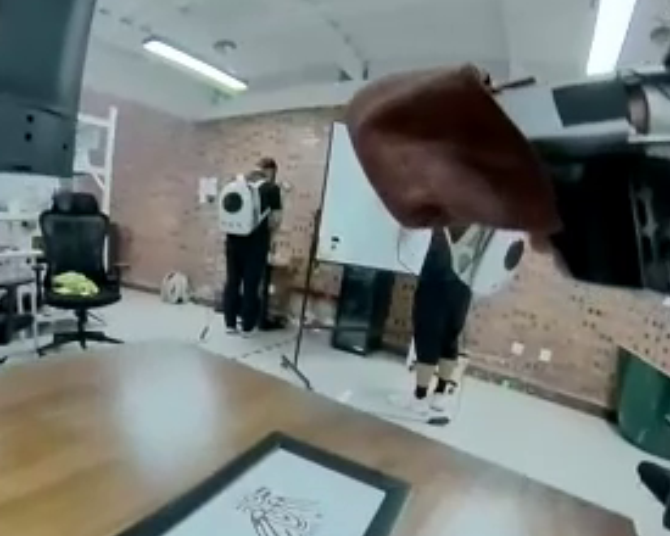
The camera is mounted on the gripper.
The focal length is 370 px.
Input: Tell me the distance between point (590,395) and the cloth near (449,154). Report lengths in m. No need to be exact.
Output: Around 3.7 metres.
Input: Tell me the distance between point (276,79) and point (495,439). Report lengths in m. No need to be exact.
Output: Around 4.0 metres.
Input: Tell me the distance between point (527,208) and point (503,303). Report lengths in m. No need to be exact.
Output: Around 3.4 metres.
